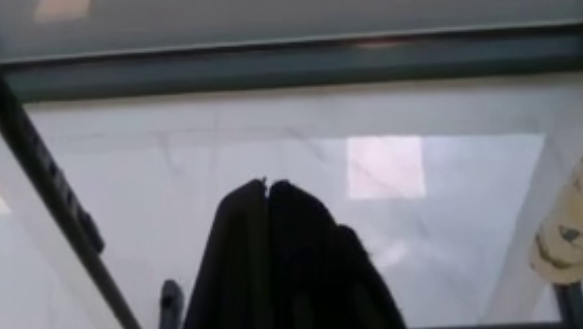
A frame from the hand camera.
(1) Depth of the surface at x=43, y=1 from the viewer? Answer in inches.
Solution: 59.1
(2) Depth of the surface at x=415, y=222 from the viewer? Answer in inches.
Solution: 53.7
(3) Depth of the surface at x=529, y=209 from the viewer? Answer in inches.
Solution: 53.8
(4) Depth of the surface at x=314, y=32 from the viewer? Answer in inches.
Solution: 62.5
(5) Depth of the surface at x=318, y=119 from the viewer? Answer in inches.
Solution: 60.6
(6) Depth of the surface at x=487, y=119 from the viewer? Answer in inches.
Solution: 59.3
